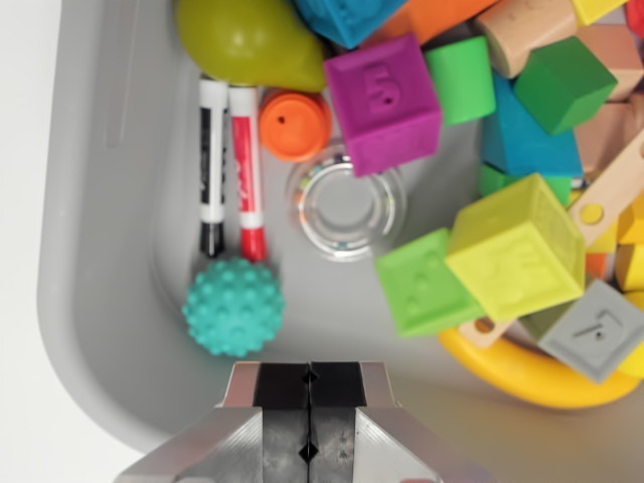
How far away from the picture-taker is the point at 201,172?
34.7 cm

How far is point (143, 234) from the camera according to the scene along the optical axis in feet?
1.129

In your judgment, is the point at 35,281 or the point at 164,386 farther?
the point at 35,281

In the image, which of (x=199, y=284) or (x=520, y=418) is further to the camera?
(x=520, y=418)

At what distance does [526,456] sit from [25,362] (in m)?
0.387

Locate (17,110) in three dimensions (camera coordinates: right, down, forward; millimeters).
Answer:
(-209, -89, 344)

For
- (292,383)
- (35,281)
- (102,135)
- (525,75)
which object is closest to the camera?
(292,383)

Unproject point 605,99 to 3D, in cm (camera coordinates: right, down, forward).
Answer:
(16.6, -8.7, 30.9)

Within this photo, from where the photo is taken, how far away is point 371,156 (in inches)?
11.94

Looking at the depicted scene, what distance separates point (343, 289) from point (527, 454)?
0.175 meters

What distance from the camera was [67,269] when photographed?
26.4 cm

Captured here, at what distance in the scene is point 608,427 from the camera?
39.8 cm

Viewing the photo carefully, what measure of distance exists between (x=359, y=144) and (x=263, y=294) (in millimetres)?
119

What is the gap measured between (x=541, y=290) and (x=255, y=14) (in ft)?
0.721

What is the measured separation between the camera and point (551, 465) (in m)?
0.360

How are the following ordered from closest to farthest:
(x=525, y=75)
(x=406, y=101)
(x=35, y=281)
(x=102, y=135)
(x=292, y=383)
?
(x=292, y=383) → (x=102, y=135) → (x=406, y=101) → (x=525, y=75) → (x=35, y=281)

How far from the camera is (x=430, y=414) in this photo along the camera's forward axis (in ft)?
1.256

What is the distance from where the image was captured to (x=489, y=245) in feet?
0.953

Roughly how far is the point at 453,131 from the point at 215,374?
237mm

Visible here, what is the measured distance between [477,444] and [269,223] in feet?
0.711

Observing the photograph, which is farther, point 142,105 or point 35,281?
point 35,281

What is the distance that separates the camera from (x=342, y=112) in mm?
291

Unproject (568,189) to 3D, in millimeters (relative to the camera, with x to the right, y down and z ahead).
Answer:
(152, -34, 325)
